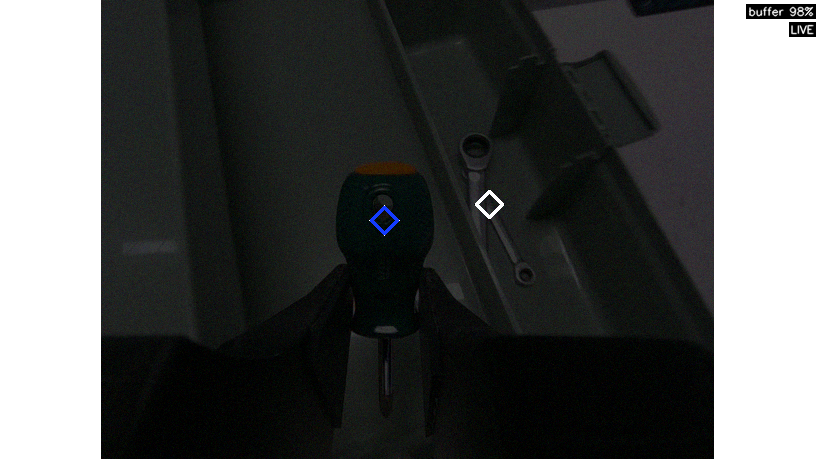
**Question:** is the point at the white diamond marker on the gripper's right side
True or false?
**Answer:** True

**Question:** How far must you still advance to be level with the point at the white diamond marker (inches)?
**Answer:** 7.1 inches

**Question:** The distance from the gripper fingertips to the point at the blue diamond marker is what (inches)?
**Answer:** 1.5 inches

